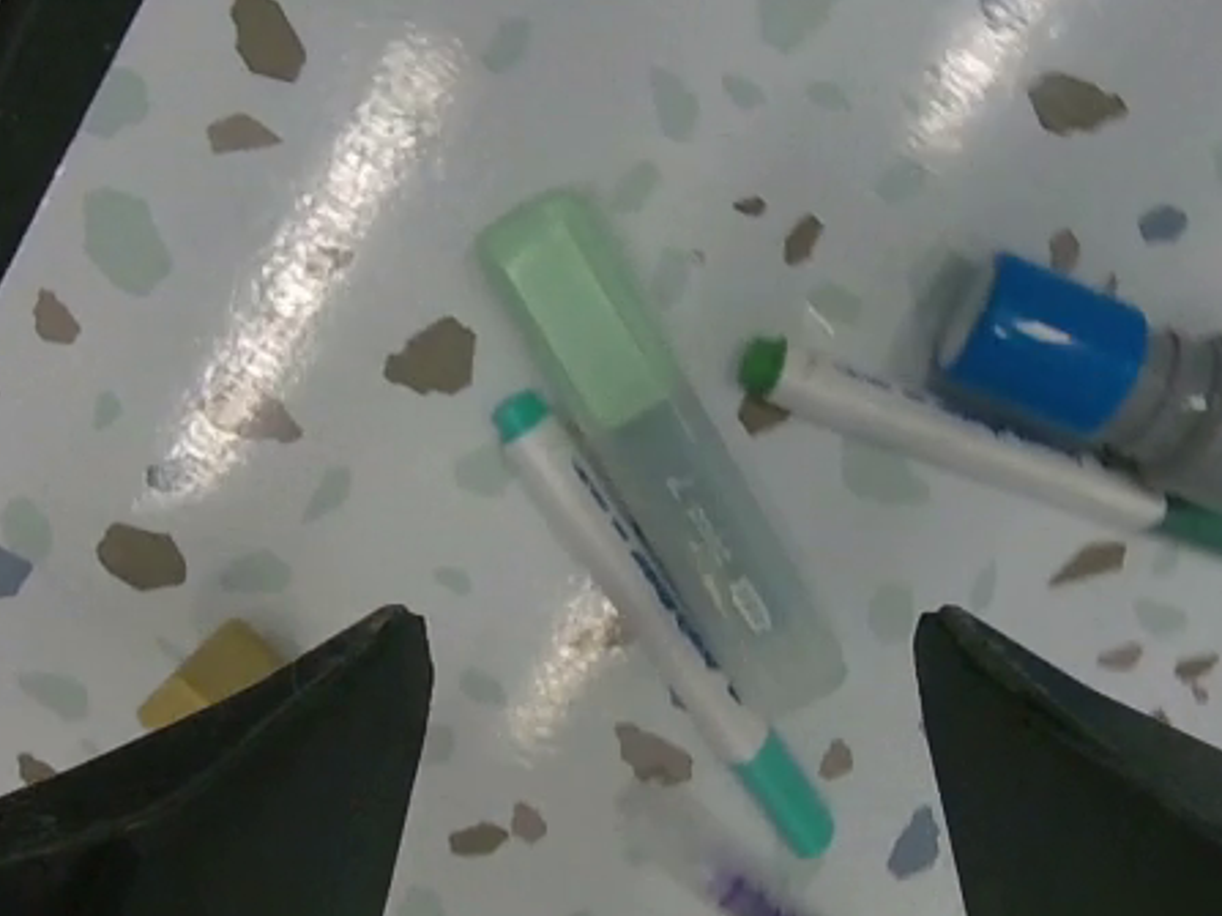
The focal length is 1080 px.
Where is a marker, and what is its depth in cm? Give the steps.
Location: (591, 529)
Edges: (505, 403), (819, 851)
Apparent size = sqrt((819 - 505)**2 + (851 - 403)**2) = 547 px
True size ~ 12.3 cm
Depth = focal length * true size / apparent size = 1080 * 12.3 / 547 = 24.3 cm
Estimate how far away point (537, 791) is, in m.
0.247
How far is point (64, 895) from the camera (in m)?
0.064
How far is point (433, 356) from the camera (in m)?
0.221
